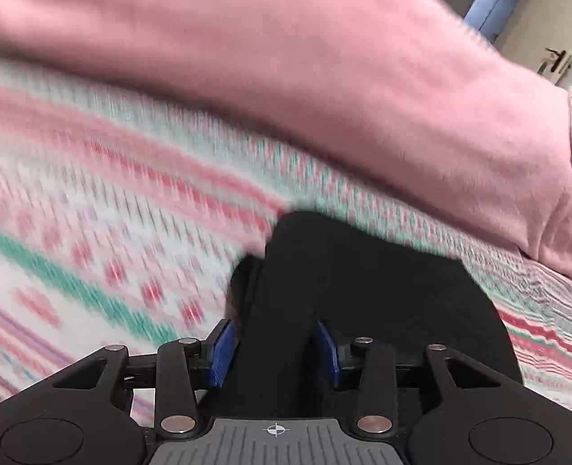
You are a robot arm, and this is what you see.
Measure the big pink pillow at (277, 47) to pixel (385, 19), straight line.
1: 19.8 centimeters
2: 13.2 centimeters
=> 2
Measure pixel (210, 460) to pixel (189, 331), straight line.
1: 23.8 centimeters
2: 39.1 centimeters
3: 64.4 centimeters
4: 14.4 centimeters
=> 4
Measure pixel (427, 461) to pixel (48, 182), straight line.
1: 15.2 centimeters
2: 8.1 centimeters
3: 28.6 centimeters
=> 3
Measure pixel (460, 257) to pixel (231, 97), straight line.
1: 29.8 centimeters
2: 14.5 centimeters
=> 1
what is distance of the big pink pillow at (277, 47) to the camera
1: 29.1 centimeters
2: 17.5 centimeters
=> 1
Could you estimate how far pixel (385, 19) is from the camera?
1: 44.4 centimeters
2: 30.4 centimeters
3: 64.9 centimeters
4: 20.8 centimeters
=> 2
